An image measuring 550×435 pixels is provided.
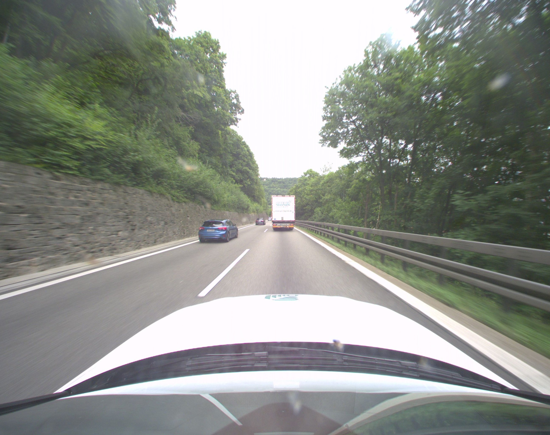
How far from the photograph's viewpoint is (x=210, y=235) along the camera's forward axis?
37.2 feet

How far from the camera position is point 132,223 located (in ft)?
31.6

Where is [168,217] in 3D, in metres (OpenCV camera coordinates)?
(-6.92, 0.09, 12.95)

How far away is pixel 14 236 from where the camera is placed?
5327 mm

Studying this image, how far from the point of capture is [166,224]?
494 inches

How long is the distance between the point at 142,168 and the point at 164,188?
2.16m

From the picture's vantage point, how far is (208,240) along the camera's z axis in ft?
36.7

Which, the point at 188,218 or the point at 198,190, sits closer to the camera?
the point at 188,218

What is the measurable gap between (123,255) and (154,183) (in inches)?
215

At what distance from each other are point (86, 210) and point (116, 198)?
5.71 ft

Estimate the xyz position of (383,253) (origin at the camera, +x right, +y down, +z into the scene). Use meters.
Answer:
(3.28, 1.14, 6.45)

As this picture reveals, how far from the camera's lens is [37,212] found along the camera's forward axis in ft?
19.5

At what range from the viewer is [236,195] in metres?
36.2

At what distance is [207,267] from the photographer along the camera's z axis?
21.0 ft

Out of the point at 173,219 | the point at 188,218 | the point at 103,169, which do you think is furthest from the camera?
the point at 188,218

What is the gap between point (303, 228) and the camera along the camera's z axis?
2933 centimetres

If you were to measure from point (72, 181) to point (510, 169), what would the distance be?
888 inches

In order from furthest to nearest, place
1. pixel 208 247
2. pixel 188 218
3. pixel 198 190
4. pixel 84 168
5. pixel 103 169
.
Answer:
pixel 198 190 → pixel 188 218 → pixel 208 247 → pixel 103 169 → pixel 84 168

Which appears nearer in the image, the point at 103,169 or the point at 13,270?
the point at 13,270

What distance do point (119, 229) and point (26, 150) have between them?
11.9 feet

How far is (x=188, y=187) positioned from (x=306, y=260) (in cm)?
1288

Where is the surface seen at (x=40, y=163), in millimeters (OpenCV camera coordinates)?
(-7539, -1663, 6507)

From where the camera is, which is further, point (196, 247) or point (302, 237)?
point (302, 237)
